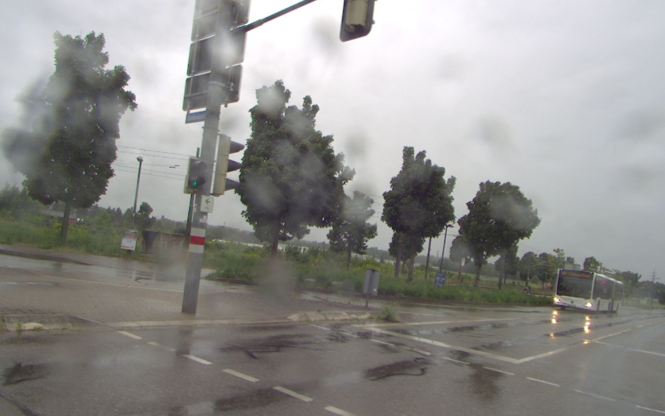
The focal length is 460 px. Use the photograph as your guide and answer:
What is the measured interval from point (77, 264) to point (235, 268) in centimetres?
596

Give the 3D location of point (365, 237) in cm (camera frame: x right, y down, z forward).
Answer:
(347, 308, 4888)

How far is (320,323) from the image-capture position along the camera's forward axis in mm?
9836

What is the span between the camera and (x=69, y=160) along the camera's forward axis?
20618mm

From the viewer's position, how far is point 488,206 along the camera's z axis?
38.1 m

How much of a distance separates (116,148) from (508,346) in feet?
63.7

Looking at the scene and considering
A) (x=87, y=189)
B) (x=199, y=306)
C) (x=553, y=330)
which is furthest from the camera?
(x=87, y=189)

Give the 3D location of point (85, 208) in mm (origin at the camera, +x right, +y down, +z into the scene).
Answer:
(-11465, 15, 20710)

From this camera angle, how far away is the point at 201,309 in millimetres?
8956

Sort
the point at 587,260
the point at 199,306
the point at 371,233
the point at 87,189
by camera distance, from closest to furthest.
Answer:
the point at 199,306 < the point at 87,189 < the point at 371,233 < the point at 587,260

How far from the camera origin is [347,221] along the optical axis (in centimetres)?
4843

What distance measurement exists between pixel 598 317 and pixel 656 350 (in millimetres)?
23565

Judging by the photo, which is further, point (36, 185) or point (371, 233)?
point (371, 233)

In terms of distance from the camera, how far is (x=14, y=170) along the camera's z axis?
791 inches

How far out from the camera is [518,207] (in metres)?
36.5

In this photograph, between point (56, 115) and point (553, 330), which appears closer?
point (553, 330)

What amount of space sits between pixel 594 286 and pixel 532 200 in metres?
7.83

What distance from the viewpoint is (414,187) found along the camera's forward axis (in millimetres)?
29228

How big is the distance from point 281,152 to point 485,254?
23.1 m

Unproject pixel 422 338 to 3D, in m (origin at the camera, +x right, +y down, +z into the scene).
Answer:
(1.91, 2.67, 9.59)

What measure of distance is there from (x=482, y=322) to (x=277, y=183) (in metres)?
10.5

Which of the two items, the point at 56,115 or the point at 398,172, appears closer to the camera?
the point at 56,115

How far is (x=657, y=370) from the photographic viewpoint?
10.2 meters
